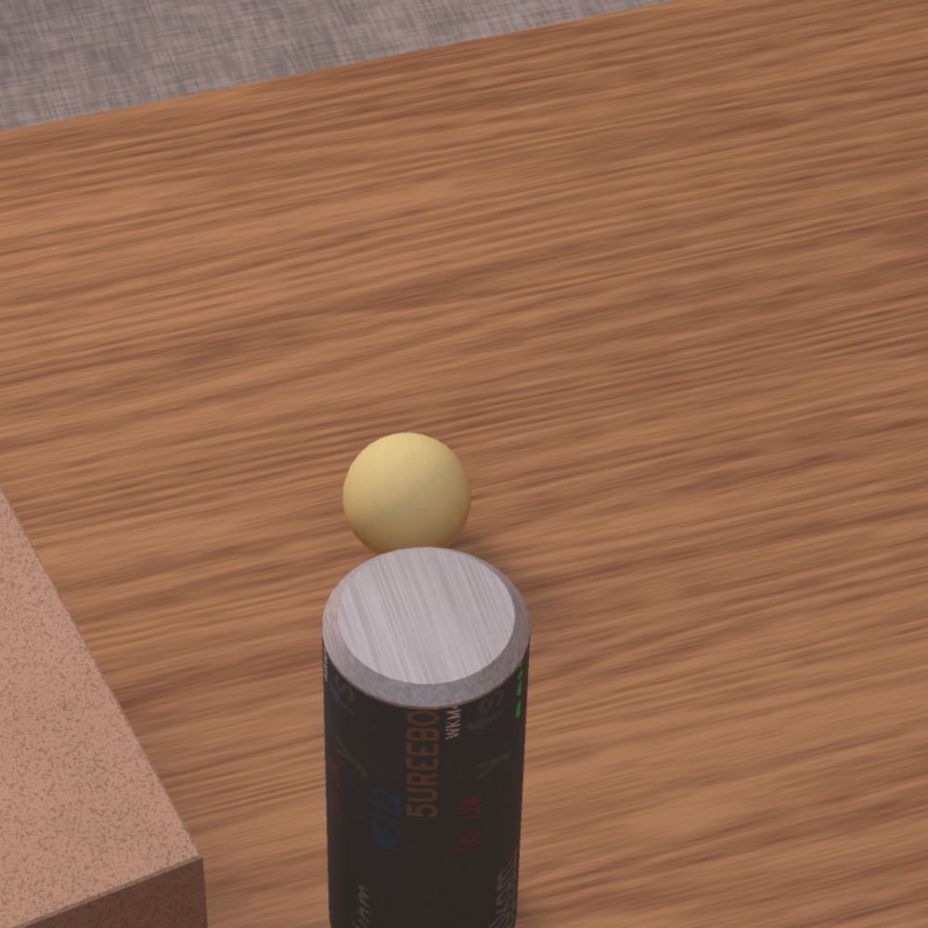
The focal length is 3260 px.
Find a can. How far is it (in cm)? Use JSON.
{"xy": [424, 741], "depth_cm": 82.2}
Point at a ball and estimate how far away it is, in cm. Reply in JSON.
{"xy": [406, 494], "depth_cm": 98.8}
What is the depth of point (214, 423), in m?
1.055
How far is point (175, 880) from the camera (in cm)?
85.6
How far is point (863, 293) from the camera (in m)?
1.101
